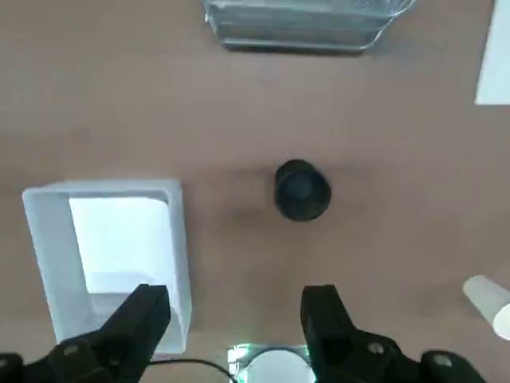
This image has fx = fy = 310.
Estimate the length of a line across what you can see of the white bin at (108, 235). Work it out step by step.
True size ≈ 25.3 cm
Opposite edges: (41, 274), (187, 261)
Apparent size = √((187 − 41)² + (274 − 261)²) = 147 px
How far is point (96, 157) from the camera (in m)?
0.571
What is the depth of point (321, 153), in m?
0.564
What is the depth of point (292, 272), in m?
0.633
